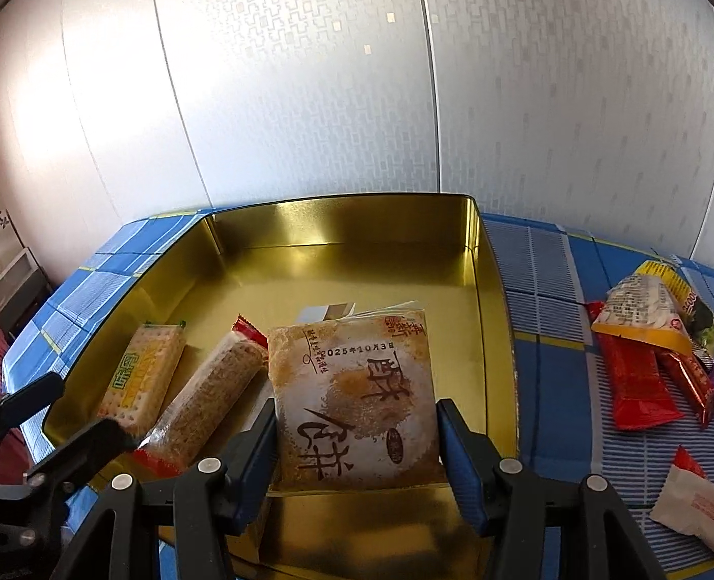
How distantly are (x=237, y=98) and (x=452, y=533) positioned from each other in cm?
50.8

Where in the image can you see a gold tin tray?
[493,321]

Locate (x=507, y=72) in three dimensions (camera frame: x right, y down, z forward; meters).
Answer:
(0.157, -0.237, 0.246)

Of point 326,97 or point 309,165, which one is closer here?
point 326,97

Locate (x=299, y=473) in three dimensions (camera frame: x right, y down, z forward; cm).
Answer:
(-2.0, 6.1, 9.1)

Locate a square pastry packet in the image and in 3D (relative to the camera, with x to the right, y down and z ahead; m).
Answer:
[355,397], at (-0.001, 0.037, 0.103)

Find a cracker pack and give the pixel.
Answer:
(142, 377)

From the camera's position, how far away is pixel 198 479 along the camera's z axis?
62mm

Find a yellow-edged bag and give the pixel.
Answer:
(641, 311)

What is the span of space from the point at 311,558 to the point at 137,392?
0.149 m

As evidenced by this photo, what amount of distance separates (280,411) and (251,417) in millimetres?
79

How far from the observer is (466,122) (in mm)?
302

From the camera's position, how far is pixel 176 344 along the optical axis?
0.200 m

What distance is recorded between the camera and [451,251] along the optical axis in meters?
0.273

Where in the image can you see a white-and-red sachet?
[691, 503]

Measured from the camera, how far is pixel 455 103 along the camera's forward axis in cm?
29.1

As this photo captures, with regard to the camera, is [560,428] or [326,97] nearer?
[560,428]

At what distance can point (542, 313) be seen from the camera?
203 millimetres

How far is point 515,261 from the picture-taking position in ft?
0.832

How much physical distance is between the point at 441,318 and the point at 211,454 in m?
0.173

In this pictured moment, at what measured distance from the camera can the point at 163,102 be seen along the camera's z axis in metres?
0.388
